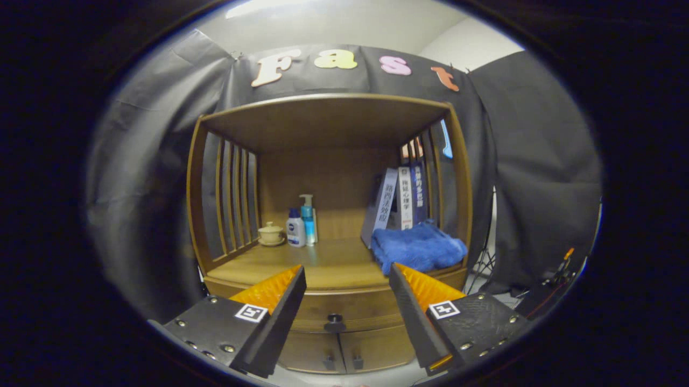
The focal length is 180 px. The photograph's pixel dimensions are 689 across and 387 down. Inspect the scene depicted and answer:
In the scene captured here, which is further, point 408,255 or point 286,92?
point 286,92

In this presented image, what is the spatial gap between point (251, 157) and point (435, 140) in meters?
0.587

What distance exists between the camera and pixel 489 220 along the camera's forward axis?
2.564 feet

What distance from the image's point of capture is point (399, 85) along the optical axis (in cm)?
68.9

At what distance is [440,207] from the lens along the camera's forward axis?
37.4 cm

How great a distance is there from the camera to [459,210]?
29.6 centimetres

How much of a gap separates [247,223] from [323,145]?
381mm

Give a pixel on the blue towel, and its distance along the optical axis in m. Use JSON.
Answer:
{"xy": [417, 249], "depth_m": 0.284}

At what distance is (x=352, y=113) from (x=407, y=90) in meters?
0.628

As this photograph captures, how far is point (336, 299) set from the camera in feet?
0.814

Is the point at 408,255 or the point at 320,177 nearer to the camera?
the point at 408,255

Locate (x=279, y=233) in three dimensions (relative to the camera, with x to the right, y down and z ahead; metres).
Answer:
(-0.221, 0.119, 0.514)

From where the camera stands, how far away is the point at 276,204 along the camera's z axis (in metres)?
0.591

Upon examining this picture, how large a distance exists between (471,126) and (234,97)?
129.4 cm

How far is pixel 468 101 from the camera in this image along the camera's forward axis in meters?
0.732

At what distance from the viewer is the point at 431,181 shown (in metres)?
0.416

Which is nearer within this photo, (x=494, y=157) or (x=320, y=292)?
(x=320, y=292)

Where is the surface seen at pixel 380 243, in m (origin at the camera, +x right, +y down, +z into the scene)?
(0.062, 0.099, 0.339)
